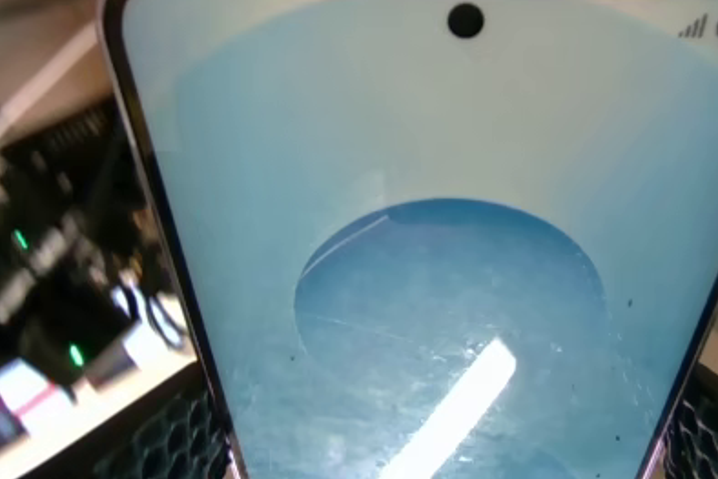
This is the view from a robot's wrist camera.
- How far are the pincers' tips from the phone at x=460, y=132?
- The phone at x=460, y=132 lies roughly 50 mm from the fingertips.
